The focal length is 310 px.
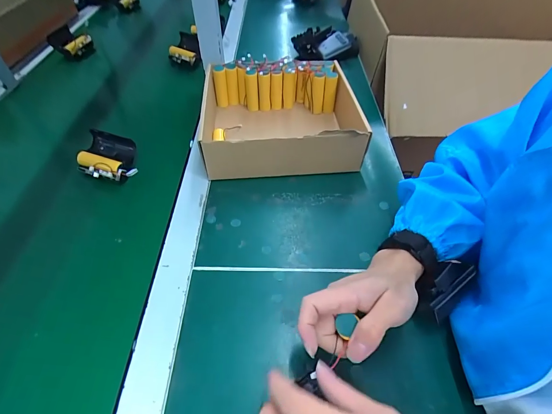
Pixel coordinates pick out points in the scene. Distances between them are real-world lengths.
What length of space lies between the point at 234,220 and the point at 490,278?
0.294m

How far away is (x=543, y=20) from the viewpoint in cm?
84.1

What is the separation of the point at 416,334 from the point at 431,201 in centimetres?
14.1

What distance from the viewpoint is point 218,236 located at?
40.6 cm

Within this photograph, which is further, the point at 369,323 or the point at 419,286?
the point at 419,286

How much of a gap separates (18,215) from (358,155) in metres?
0.780

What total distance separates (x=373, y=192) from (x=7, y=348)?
3.222 ft

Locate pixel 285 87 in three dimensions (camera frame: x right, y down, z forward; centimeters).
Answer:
(1.6, -21.4, 55.4)

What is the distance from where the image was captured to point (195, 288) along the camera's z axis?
36.0 centimetres

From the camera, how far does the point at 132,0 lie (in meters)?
1.008

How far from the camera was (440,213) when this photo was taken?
32.6 centimetres

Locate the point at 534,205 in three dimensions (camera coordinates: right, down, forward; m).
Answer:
(0.201, -0.001, 0.240)

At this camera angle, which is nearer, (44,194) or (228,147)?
(228,147)

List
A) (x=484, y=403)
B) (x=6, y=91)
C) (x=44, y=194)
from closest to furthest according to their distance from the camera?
(x=484, y=403) < (x=6, y=91) < (x=44, y=194)

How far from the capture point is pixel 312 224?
1.375ft

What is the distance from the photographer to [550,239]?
22.1 cm

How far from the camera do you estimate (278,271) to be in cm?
37.4

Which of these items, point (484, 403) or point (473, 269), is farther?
point (473, 269)

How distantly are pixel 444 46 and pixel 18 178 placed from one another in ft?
2.986

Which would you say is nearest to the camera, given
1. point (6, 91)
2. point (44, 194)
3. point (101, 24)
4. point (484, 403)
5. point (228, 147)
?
point (484, 403)

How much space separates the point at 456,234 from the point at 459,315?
0.084m

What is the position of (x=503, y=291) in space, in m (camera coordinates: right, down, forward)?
(0.194, 0.072, 0.264)

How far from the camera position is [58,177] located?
0.747 meters
